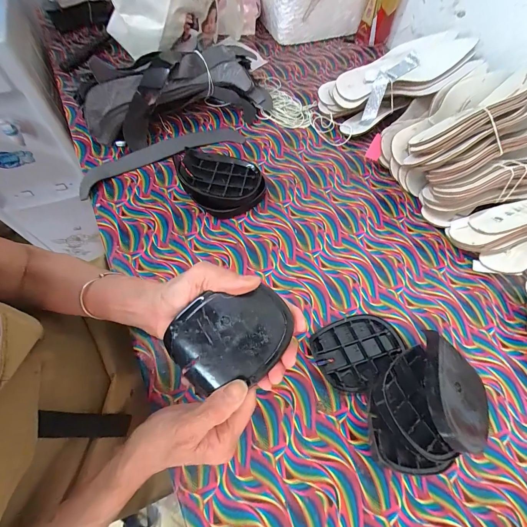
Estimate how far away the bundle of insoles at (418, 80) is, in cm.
54.1
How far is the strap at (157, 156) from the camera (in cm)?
48.5
